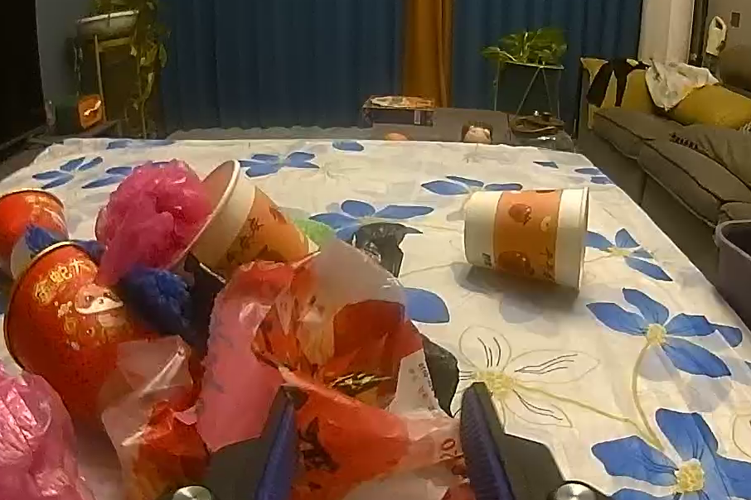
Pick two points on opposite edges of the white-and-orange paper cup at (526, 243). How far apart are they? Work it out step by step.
Real size ≈ 6.2 cm
Edge pixels: (526, 189), (526, 281)
Size in the image = 281 - 189 = 92 px
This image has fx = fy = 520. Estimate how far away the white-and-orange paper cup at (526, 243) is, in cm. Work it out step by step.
Distance = focal length * real size / size in the image = 520 * 6.2 / 92 = 35.0 cm
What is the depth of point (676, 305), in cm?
32.6
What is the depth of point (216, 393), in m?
0.134
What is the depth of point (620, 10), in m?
2.862
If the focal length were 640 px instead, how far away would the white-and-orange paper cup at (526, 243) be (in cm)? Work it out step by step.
Distance = focal length * real size / size in the image = 640 * 6.2 / 92 = 43.1 cm
